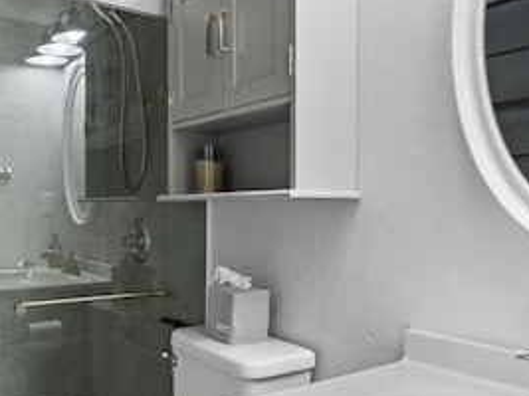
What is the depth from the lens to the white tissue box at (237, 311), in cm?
157.9
